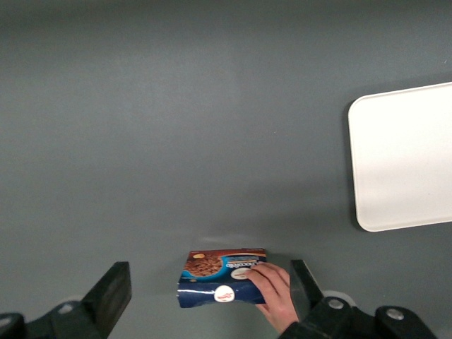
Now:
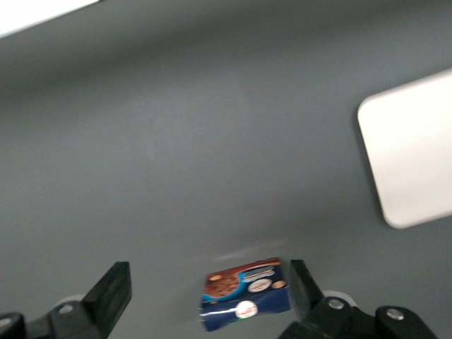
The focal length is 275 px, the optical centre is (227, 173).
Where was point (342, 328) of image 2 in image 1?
on the gripper
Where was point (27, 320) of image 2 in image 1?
on the gripper
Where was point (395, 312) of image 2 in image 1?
on the gripper
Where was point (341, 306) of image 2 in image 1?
on the gripper
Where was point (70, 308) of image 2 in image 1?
on the gripper
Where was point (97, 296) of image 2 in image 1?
on the gripper
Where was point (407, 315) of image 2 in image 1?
on the gripper
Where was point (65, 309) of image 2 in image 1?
on the gripper
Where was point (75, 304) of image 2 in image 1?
on the gripper
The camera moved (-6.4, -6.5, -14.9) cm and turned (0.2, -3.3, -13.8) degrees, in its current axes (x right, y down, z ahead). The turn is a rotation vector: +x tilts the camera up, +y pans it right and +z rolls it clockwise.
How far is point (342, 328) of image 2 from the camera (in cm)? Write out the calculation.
Same point in image 1: it moves with the camera, so can't triangulate
Estimated depth ≈ 9.1 cm
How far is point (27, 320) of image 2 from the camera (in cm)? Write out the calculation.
Same point in image 1: it moves with the camera, so can't triangulate
Estimated depth ≈ 54.6 cm
